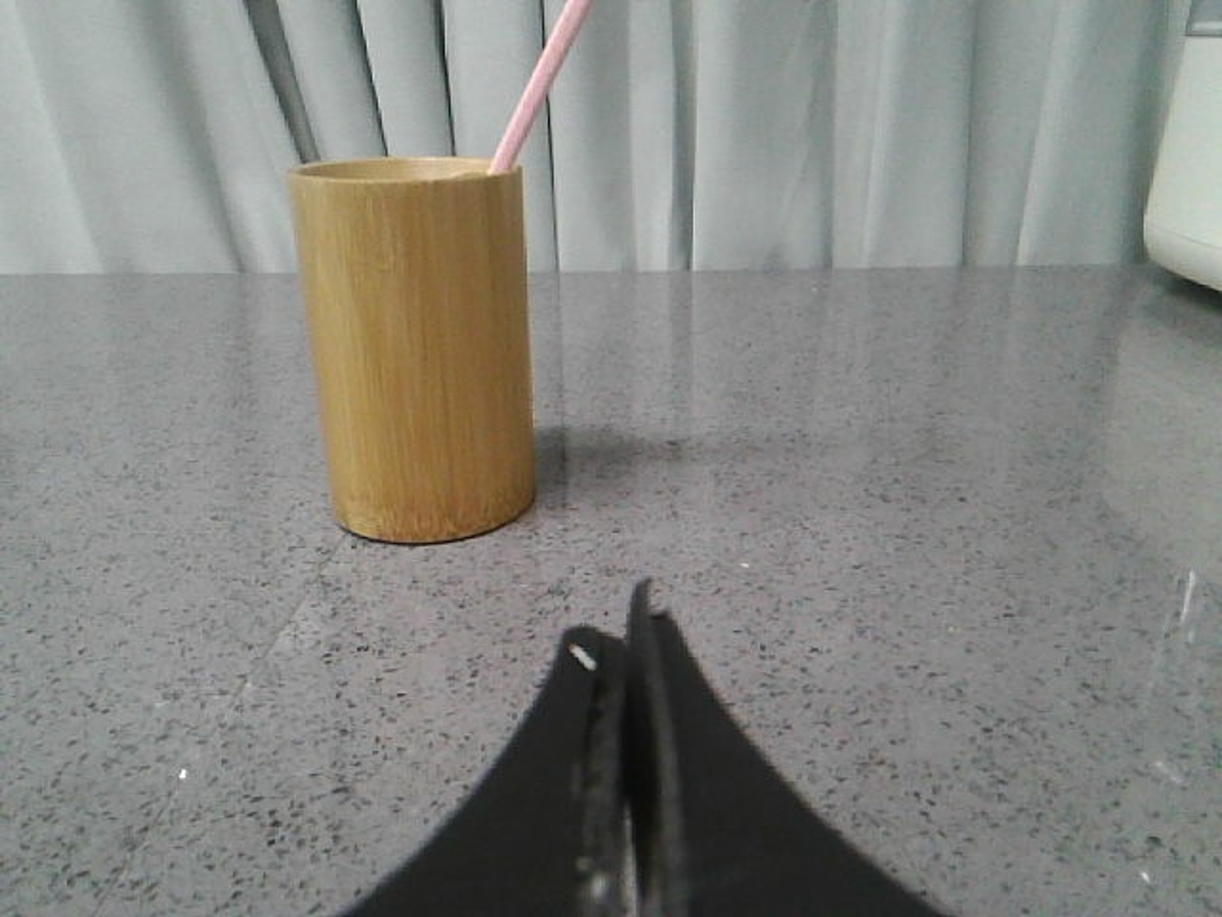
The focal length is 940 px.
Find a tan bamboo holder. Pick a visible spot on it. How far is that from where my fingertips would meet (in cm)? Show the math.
Where the fingertips would meet: pixel (629, 694), depth ≈ 11.7 cm
Tan bamboo holder: pixel (409, 243), depth ≈ 30.6 cm
Ahead = object depth - fingertip depth = 30.6 - 11.7 = 18.9 cm
Right of the fingertips ≈ -6.7 cm
Down from the fingertips ≈ -9.4 cm
Distance = √(ahead² + right² + down²) = √(18.9² + (-6.7)² + (-9.4)²) = 22.1 cm
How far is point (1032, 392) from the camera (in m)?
0.478
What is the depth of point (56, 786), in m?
0.236
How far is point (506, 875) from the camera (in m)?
0.066
